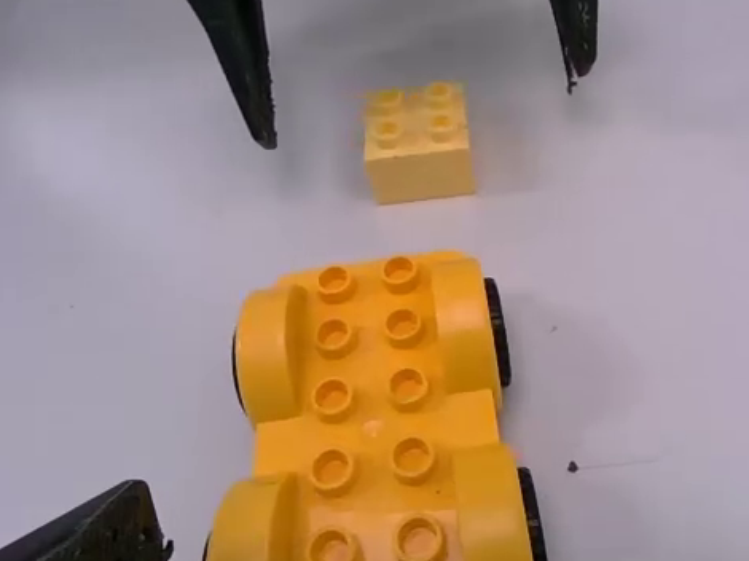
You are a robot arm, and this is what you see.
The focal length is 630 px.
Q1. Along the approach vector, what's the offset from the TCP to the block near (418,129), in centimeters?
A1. 12.4

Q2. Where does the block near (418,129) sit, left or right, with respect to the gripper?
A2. left

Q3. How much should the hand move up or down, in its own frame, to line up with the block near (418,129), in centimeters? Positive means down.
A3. -3.2

